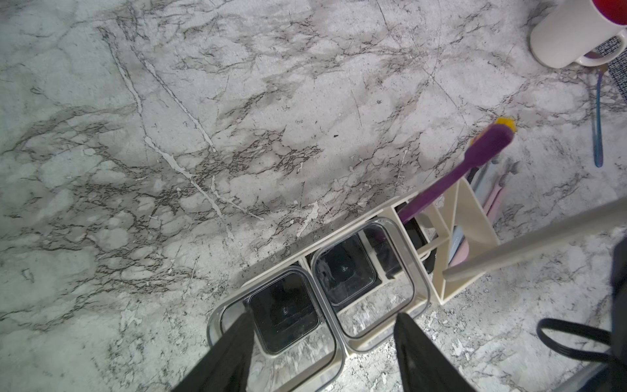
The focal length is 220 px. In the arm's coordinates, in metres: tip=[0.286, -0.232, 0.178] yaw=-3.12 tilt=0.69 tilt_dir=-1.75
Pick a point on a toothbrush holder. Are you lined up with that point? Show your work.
Toothbrush holder: pixel (472, 234)
Where the gripper would land if it went straight down: (304, 291)
Gap right in the image: about 0.149 m
Gap up in the image: about 0.042 m
Image right, in the arm's axes = (cos(yaw), sin(yaw)) = (cos(-3.12), sin(-3.12)) = (-1.000, -0.022)
Image up, in the arm's axes = (-sin(yaw), cos(yaw)) = (0.022, -1.000)
Move = gap right * image right + gap up * image up = 0.149 * (-1.000, -0.022) + 0.042 * (0.022, -1.000) = (-0.148, -0.045) m
Goal = tip + move = (0.286, -0.232) + (-0.148, -0.045) = (0.138, -0.277) m
Length of the move = sqrt((-0.148)^2 + (-0.045)^2) = 0.155 m
Lined up (within 0.02 m)? 0.155 >= 0.02, so no
